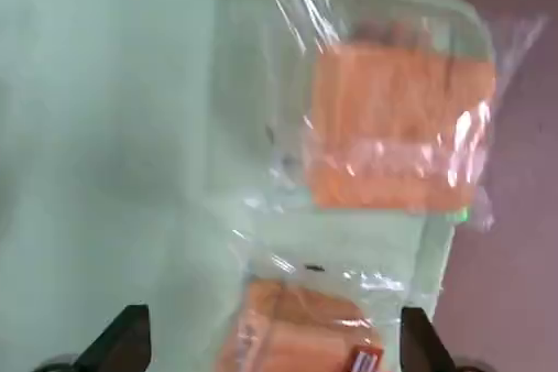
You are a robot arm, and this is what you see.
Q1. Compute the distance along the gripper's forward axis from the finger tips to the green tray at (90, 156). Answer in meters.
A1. That'd be 0.062 m.

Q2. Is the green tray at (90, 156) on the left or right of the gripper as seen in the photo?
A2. Hmm, left.

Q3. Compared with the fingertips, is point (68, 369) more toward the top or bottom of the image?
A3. Point (68, 369) is closer to the bottom edge than the fingertips.

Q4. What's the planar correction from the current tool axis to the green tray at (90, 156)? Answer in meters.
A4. Move the gripper 0.097 m to the left and 0.052 m up.

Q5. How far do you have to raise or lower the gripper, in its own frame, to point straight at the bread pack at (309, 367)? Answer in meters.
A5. The gripper's vertical error to the bread pack at (309, 367), expressed in its own frame, is 0.062 m down.

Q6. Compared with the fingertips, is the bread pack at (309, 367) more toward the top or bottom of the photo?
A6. The bread pack at (309, 367) is closer to the bottom edge than the fingertips.

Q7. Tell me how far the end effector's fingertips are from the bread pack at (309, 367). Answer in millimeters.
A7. It's 91 mm.

